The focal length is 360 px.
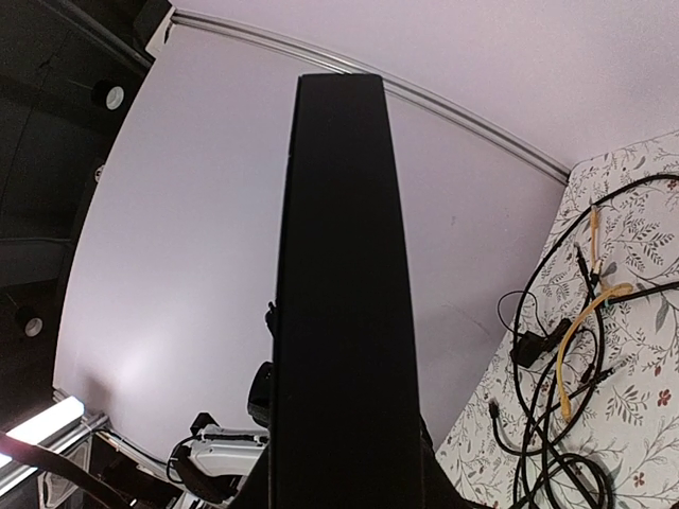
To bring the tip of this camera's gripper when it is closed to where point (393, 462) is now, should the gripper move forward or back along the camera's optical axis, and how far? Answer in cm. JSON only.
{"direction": "back", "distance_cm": 4.0}

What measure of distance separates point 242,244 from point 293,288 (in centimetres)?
65.1

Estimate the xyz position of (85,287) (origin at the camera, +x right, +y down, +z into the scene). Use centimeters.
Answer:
(-61.4, 8.5, 71.7)

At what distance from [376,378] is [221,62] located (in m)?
0.792

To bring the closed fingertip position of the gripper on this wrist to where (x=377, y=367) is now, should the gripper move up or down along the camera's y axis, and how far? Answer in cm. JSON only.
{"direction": "up", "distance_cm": 3.2}

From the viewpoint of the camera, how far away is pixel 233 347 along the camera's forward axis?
0.706m

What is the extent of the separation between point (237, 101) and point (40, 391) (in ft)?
9.579

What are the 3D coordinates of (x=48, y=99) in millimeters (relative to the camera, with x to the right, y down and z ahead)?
(-1979, -1036, 1731)

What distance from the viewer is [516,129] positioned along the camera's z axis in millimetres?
617

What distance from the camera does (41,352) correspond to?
6.731 feet

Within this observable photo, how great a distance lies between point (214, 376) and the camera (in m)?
0.712

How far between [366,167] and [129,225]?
77.9 cm

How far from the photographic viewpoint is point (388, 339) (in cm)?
6.4

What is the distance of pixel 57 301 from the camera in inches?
89.13

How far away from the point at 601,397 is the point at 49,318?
314.7 cm

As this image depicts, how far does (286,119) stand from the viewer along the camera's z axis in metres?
0.675

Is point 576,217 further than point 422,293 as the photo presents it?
No

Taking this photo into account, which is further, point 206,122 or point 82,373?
point 82,373

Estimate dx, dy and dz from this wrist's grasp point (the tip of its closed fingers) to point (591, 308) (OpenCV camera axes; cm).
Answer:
(24.0, 0.1, 19.5)

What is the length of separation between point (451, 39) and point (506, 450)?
594mm

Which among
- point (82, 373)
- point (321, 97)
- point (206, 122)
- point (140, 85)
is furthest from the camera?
point (140, 85)

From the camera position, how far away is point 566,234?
0.527 metres

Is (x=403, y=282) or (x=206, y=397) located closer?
(x=403, y=282)

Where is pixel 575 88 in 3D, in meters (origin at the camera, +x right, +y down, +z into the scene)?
(0.326, -0.228, 0.395)

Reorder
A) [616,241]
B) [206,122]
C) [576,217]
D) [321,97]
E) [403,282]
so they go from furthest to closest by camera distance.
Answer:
[206,122], [576,217], [616,241], [321,97], [403,282]

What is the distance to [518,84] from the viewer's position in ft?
1.537

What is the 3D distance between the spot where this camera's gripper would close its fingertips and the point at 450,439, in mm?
640
